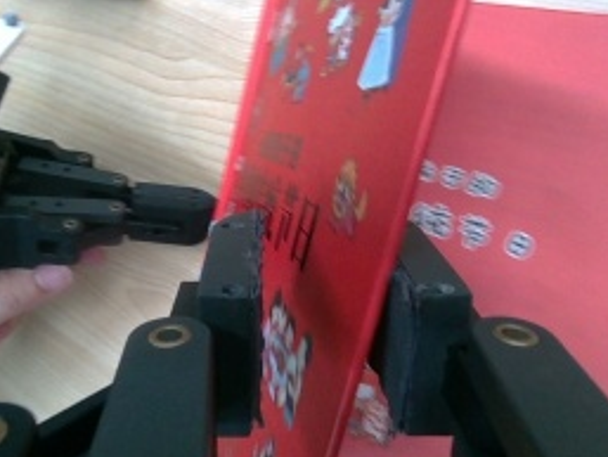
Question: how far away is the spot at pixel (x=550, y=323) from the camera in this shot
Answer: 19.9 cm.

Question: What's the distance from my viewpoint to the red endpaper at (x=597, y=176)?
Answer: 19.1 cm.

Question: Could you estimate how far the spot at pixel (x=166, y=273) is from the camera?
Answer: 27.4 cm.

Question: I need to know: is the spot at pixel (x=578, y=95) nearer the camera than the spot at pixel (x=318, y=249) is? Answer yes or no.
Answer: No.

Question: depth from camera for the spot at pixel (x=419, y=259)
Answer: 8.3 cm.

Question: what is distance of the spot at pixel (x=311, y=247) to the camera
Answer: 10.8 cm.

